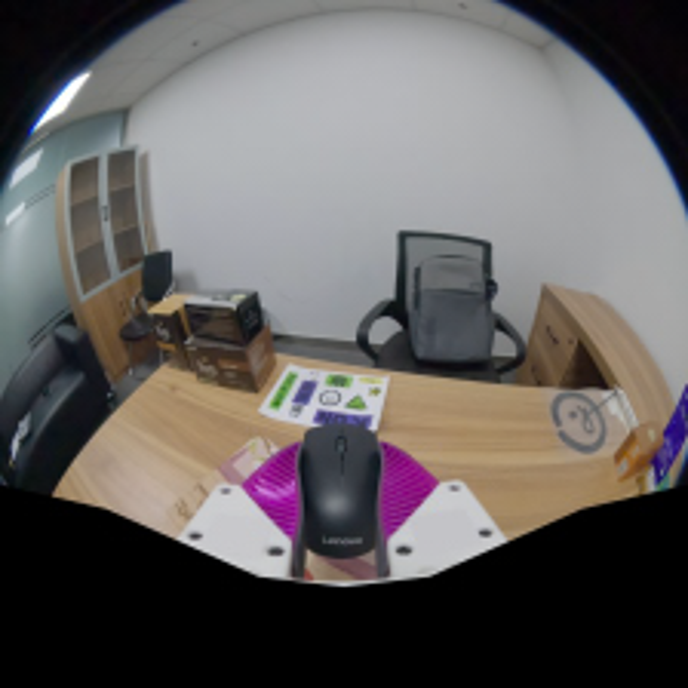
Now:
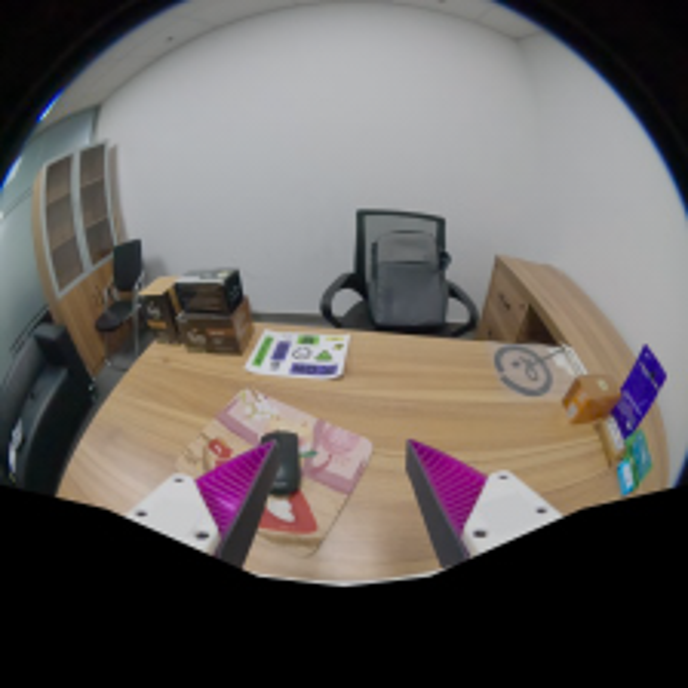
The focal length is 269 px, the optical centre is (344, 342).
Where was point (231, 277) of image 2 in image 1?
[248, 302]
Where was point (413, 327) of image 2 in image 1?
[456, 362]
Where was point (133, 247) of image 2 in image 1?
[164, 257]
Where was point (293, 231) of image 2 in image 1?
[330, 253]
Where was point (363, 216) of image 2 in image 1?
[406, 238]
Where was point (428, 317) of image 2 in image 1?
[473, 352]
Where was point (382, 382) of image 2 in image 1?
[425, 441]
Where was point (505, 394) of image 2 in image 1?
[562, 453]
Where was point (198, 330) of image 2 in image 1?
[208, 359]
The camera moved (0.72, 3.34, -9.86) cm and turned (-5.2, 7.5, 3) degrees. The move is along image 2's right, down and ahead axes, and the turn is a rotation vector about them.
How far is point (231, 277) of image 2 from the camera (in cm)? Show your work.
In image 1: (248, 302)
Lens distortion: too large to triangulate
Depth ~ 48.4 cm
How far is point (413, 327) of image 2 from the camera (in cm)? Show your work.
In image 1: (456, 362)
Lens distortion: too large to triangulate
Depth ~ 108.4 cm
